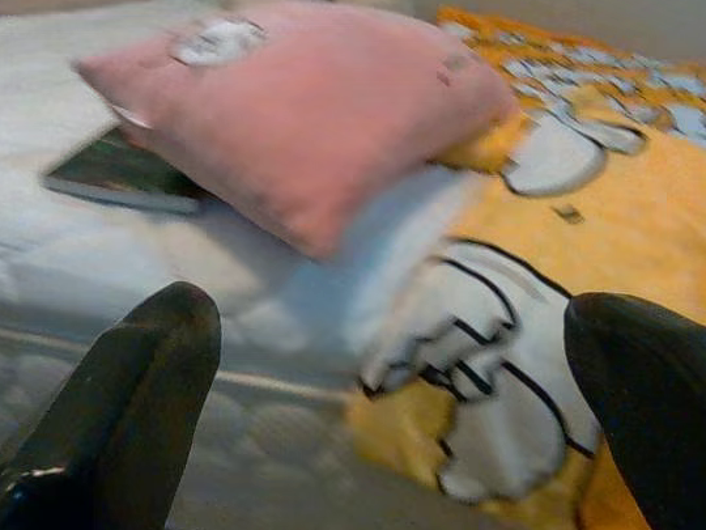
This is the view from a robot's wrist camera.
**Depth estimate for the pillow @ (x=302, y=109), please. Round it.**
15 in

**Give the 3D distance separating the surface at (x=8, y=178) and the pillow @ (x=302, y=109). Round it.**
11 in

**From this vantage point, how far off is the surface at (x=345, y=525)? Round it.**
19 in

